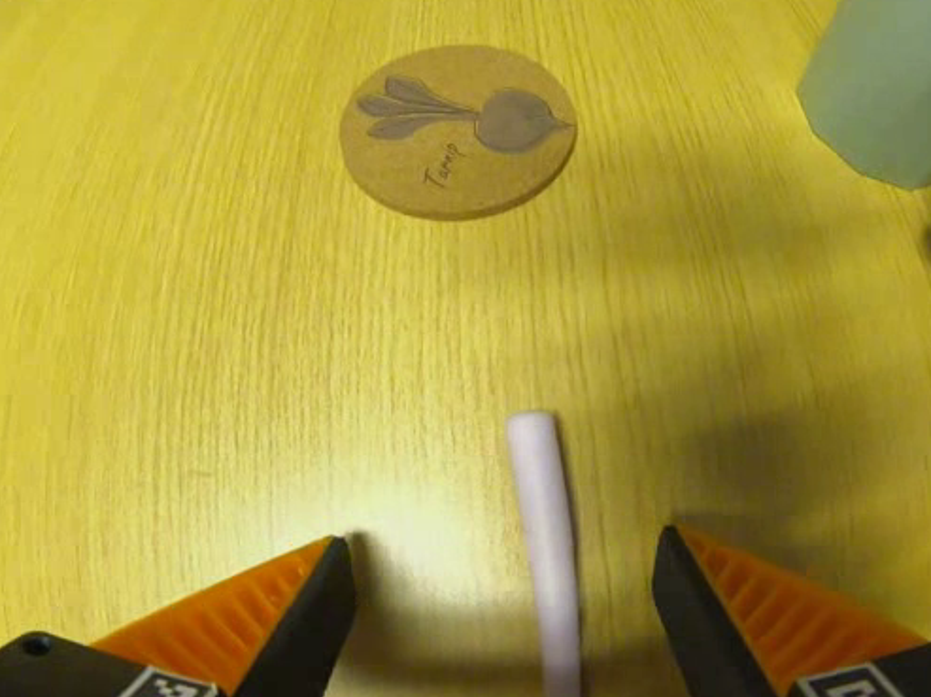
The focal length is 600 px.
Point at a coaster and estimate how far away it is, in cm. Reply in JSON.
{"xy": [457, 125], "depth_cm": 19.5}
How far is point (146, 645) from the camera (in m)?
0.079
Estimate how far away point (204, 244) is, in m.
0.183
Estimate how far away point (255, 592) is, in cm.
10.7
